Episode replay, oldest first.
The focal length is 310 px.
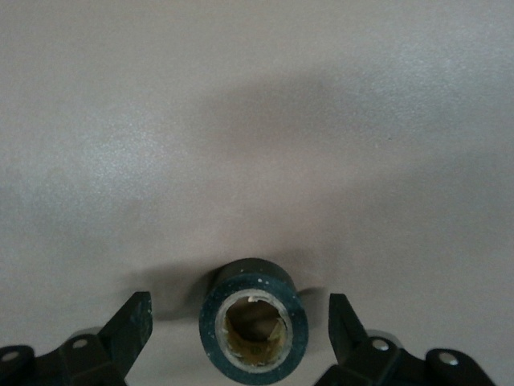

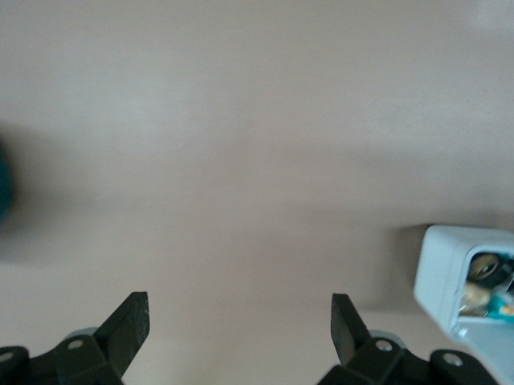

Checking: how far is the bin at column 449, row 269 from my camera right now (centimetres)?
45.1

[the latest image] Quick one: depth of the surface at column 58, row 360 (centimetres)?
9.7

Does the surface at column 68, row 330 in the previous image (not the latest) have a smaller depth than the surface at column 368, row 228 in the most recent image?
Yep

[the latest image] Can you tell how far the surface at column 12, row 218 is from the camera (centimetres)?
52.4

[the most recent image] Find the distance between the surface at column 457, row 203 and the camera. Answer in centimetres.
52.1

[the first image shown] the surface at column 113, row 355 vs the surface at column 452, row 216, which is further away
surface at column 452, row 216

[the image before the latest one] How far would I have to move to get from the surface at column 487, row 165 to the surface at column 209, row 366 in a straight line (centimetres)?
16.9

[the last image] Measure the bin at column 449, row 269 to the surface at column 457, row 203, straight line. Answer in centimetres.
13.1

